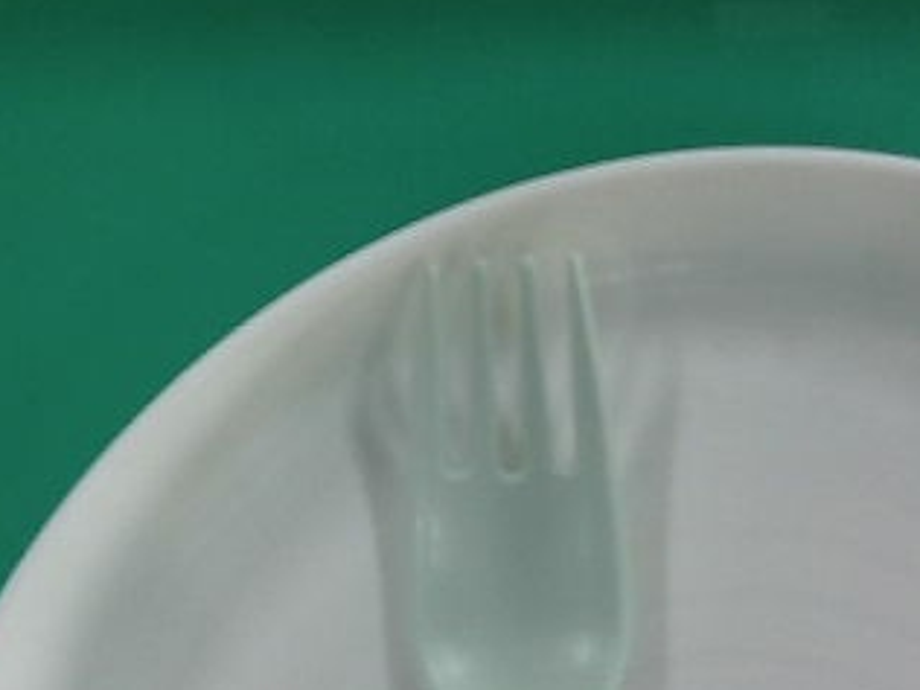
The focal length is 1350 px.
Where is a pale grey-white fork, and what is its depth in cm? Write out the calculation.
Location: (519, 618)
Endpoints: (414, 656), (624, 656)
Apparent size = 624 - 414 = 210 px
Actual size ~ 2.4 cm
Depth = focal length * actual size / apparent size = 1350 * 2.4 / 210 = 15.4 cm
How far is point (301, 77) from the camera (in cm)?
16.4
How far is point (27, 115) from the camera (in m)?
0.163
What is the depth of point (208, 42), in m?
0.164
